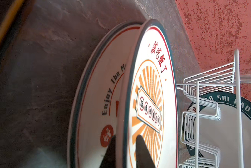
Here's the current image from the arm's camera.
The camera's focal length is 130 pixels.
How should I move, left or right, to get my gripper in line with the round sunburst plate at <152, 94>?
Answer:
right
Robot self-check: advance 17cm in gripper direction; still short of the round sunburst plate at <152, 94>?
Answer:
no
